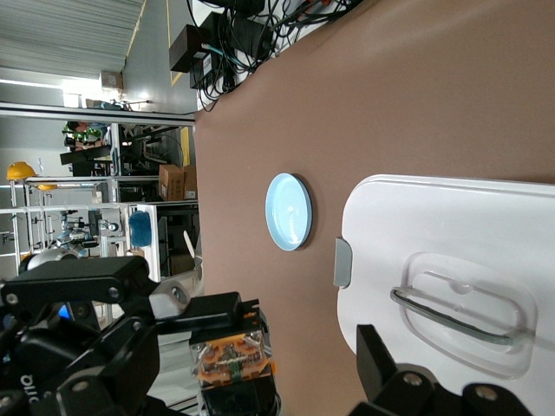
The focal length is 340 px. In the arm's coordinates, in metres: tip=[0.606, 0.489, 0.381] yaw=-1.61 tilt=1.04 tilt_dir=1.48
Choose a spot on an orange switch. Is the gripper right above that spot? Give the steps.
Orange switch: pixel (230, 360)
Spot straight below the gripper: (257, 331)
Offset right in the picture ≈ -0.002 m
Offset up in the picture ≈ -0.012 m
Picture right, in the arm's axes = (cos(yaw), sin(yaw)) = (cos(-1.61), sin(-1.61)) = (-0.039, -0.999)
Picture up, in the arm's axes = (-sin(yaw), cos(yaw)) = (0.999, -0.039)
Move = offset right × picture right + offset up × picture up = -0.002 × (-0.039, -0.999) + (-0.012) × (0.999, -0.039) = (-0.012, 0.002) m
Target = tip + move = (0.606, 0.489) + (-0.012, 0.002) = (0.594, 0.491) m
Length of the move = √((-0.012)² + 0.002²) = 0.012 m
Lined up (within 0.02 m)? 0.012 < 0.02, so yes
